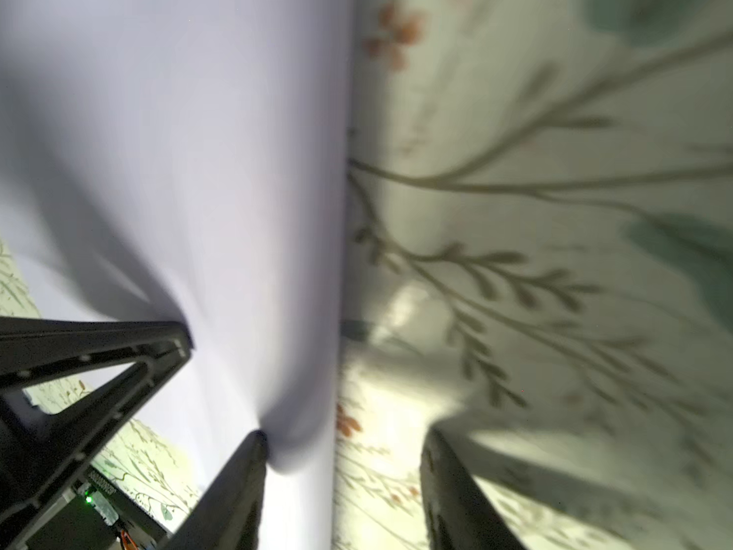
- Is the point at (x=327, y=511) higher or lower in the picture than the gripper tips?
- lower
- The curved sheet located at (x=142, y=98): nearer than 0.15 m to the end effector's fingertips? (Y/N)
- Y
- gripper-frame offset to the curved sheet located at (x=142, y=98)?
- 0.047 m left / 0.084 m up / 0.020 m forward
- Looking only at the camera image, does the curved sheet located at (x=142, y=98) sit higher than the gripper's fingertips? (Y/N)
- Y
